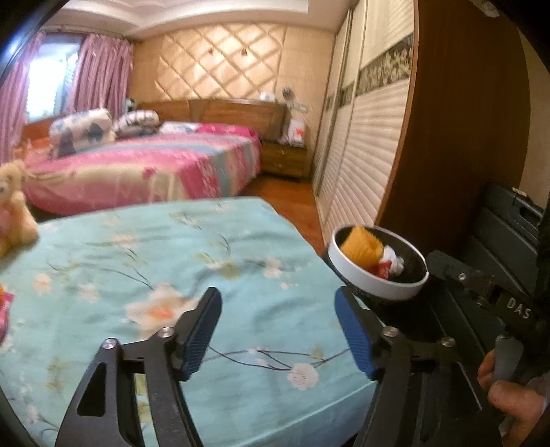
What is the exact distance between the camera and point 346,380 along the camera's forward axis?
181mm

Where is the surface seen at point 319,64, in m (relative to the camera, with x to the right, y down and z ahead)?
(0.500, -2.052, 1.921)

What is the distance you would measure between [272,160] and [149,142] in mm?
1351

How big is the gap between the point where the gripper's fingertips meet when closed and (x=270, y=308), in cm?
13.5

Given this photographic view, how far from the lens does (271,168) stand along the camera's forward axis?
228.9 cm

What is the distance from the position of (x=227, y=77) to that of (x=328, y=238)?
228.1 cm

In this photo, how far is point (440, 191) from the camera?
1.695 feet

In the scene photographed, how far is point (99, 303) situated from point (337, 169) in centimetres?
141.4

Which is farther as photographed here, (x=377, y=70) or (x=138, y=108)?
(x=138, y=108)

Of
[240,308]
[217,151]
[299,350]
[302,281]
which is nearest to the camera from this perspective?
[299,350]

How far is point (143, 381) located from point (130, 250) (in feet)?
0.76

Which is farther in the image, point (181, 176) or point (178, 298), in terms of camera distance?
point (181, 176)

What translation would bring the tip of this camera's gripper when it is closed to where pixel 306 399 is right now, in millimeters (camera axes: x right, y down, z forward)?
(28, 117, 31)

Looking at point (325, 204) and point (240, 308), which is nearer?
point (240, 308)

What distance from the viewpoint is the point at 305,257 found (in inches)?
14.02

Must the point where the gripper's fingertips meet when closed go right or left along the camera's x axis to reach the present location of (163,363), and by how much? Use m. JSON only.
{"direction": "left", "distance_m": 0.038}

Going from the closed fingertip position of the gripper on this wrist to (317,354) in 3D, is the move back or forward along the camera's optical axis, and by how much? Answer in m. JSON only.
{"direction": "forward", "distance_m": 0.078}

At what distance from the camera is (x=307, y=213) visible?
1686 millimetres

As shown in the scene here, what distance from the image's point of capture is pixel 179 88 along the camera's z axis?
210.1cm

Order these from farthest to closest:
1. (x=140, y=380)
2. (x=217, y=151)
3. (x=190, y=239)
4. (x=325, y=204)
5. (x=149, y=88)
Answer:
(x=149, y=88)
(x=325, y=204)
(x=217, y=151)
(x=190, y=239)
(x=140, y=380)

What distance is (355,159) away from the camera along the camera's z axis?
989 mm

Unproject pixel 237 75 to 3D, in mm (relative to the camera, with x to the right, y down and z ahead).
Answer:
(-485, -1948, 2041)

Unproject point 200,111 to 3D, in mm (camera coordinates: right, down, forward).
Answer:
(-921, -1502, 2159)

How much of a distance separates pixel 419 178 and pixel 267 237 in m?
0.47

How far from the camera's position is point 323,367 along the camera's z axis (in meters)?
0.20

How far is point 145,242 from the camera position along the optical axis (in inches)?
12.87

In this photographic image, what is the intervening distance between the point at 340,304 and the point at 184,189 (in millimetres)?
766
